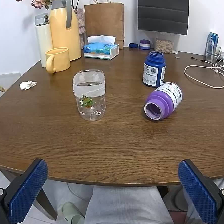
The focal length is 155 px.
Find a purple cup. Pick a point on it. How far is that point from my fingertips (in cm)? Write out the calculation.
Where the fingertips would meet: at (112, 156), depth ≈ 13.1 cm
Purple cup: at (163, 101), depth ≈ 31.4 cm
Forward = object depth - fingertip depth = 31.4 - 13.1 = 18.3 cm
Right of the fingertips ≈ 10.9 cm
Down from the fingertips ≈ -6.5 cm
Straight-line distance = √(forward² + right² + down²) = √(18.3² + 10.9² + (-6.5)²) = 22.3 cm
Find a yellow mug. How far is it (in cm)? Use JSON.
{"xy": [57, 59], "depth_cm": 53.7}
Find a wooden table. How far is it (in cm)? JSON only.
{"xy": [139, 151], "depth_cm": 29.0}
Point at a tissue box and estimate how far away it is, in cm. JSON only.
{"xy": [101, 50], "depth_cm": 62.8}
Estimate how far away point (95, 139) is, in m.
0.314
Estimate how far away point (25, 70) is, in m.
0.991
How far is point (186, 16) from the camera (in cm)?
56.4
